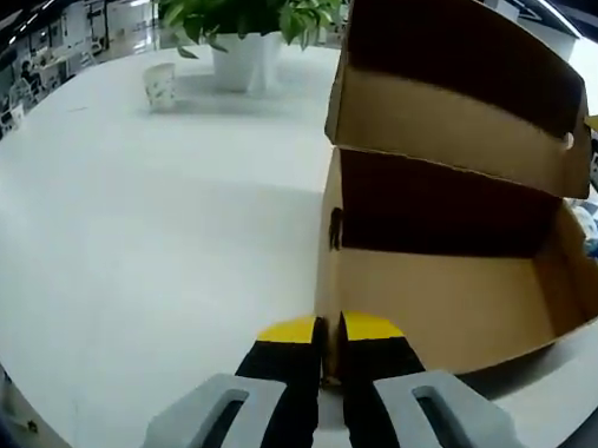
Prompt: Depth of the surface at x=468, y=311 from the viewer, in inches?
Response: Close to 6.8in.

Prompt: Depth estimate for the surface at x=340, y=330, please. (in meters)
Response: I'd estimate 0.101m.

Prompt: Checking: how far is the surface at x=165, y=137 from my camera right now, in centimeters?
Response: About 33.9cm from the camera.

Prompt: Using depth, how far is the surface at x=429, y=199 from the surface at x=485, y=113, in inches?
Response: Roughly 3.6in.

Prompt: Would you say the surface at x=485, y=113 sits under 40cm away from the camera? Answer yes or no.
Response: Yes.

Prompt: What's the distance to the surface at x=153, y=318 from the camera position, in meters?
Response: Its depth is about 0.175m.

